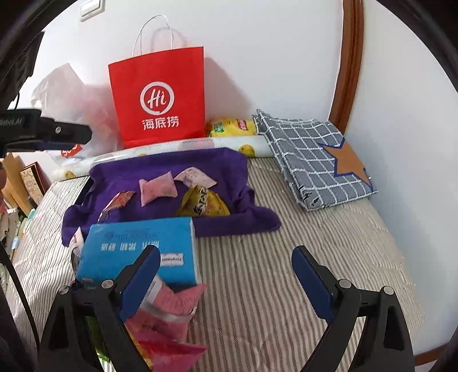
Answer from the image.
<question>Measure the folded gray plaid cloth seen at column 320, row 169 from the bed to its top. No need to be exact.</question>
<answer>It stands 4in high.</answer>
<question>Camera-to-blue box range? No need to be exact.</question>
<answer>That's 7in.</answer>
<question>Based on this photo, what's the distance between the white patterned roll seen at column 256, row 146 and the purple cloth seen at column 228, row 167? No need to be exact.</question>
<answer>Estimated: 4in.</answer>
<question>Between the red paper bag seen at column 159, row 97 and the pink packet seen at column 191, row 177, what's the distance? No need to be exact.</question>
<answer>I'd say 8in.</answer>
